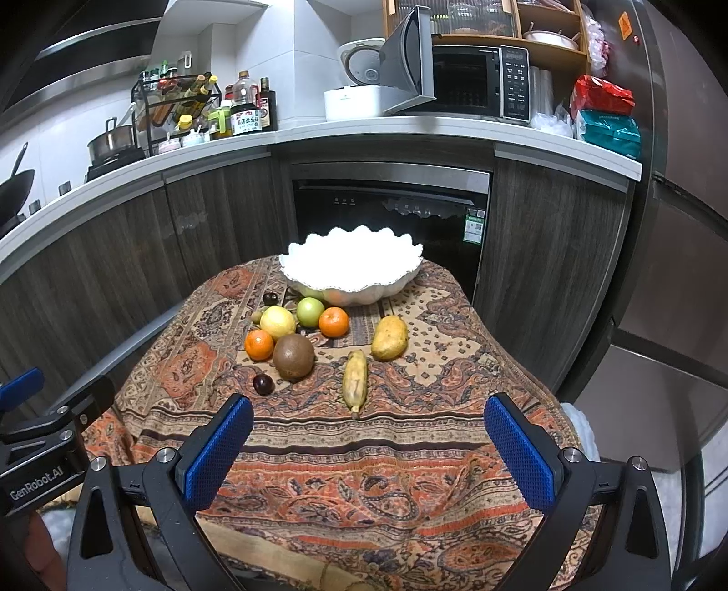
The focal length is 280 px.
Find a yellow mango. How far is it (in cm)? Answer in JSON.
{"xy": [389, 338], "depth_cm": 38.9}
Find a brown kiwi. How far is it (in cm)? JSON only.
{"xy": [293, 357], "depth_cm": 35.3}
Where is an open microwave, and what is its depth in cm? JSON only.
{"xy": [473, 84], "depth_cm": 57.1}
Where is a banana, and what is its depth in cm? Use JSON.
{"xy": [355, 376], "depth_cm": 34.1}
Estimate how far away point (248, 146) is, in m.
0.640
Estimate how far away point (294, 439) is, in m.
0.288
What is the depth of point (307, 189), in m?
0.791
